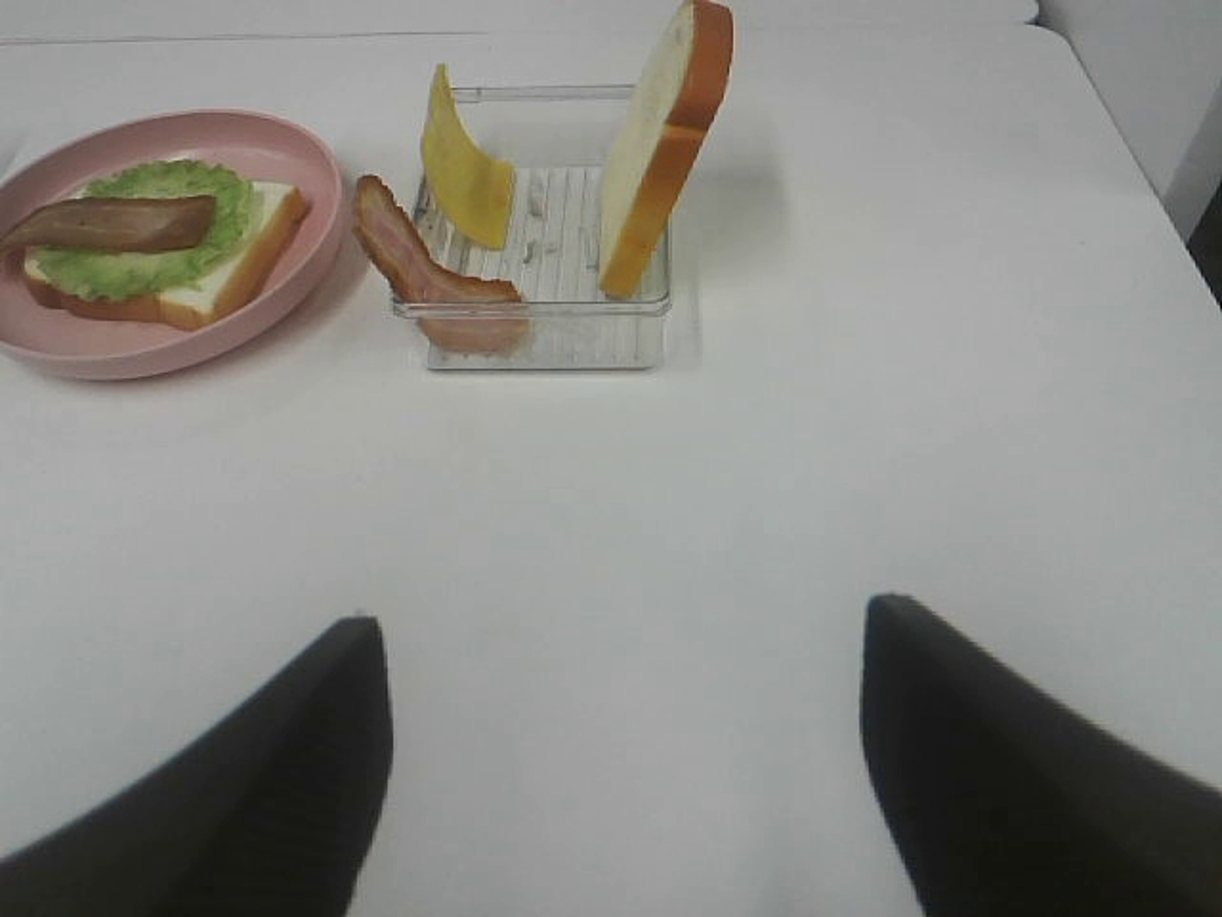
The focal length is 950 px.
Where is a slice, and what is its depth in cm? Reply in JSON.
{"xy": [680, 90], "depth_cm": 40.2}
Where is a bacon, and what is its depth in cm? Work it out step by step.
Position in the image: (107, 224)
Edge pixels: (15, 226), (210, 222)
Size in pixels = sqrt((210 - 15)^2 + (226 - 222)^2) = 195 px
True size ≈ 10.2 cm
Distance = focal length * true size / size in pixels = 950 * 10.2 / 195 = 49.7 cm
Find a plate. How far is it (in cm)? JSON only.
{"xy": [264, 148], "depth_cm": 57.9}
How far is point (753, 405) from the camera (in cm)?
45.3
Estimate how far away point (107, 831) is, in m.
0.073
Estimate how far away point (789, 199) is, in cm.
55.1
